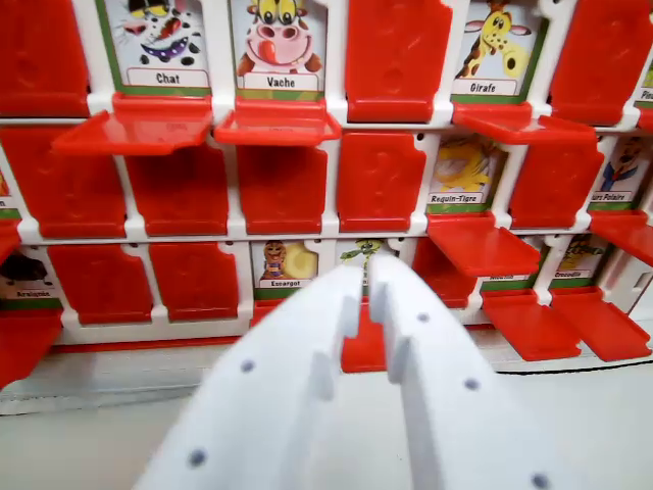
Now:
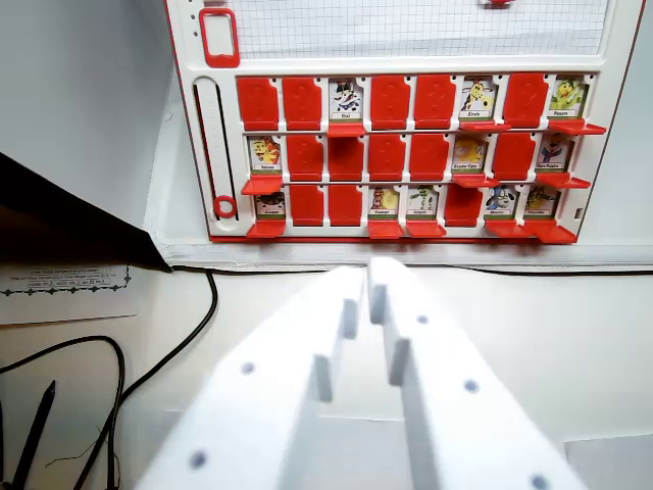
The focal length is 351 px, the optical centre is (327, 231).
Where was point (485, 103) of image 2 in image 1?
[510, 63]
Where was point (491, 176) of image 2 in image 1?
[506, 222]
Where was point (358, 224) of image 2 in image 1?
[233, 314]
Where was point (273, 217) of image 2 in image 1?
[38, 306]
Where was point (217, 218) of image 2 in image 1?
out of view
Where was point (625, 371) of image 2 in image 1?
out of view
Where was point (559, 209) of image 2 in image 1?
[612, 274]
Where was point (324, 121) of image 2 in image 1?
[102, 94]
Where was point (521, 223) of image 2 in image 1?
[547, 300]
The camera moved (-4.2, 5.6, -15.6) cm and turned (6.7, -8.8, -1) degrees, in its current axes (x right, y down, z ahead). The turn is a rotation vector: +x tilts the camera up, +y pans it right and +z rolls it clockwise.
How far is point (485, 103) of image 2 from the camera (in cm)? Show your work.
Match in image 1: (510, 63)
Lens distortion: small
Without the rotation = (510, 63) rotated by (-6.7, 8.8, 1) degrees = (576, 101)
Shift in x = 576 - 485 = 91 px
Pixels from centre = 576 - 327 = 249 px
Depth = (focal length * move right - pixels from centre * move ahead) / shift = (351 * (-4.2) - 249 * (-15.6)) / 91 = (-1474.2 - (-3884.4)) / 91 = 2410.2 / 91 = 26.5 cm
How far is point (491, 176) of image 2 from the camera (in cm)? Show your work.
Match in image 1: (506, 222)
Lens distortion: small
Without the rotation = (506, 222) rotated by (-6.7, 8.8, 1) degrees = (581, 268)
Shift in y = 268 - 176 = 92 px
Pixels from centre = 268 - 231 = 37 px
Depth = (focal length * move down - pixels from centre * move ahead) / shift = (351 * 5.6 - 37 * (-15.6)) / 92 = (1965.6 - (-577.2)) / 92 = 2542.8 / 92 = 27.6 cm
